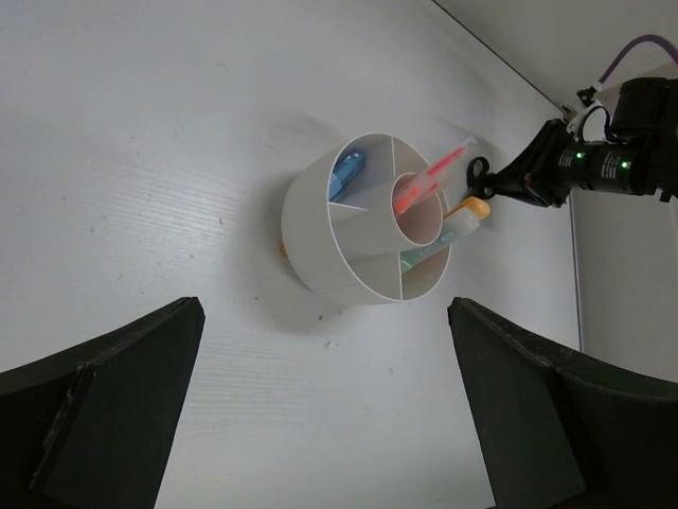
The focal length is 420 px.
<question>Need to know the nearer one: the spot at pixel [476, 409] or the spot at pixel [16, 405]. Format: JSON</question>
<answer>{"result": "spot at pixel [16, 405]"}</answer>
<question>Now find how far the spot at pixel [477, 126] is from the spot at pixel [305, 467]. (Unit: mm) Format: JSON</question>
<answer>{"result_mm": 527}</answer>
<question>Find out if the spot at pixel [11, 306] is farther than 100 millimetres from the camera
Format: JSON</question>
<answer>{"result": true}</answer>
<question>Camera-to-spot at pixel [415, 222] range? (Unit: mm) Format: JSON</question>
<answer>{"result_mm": 358}</answer>
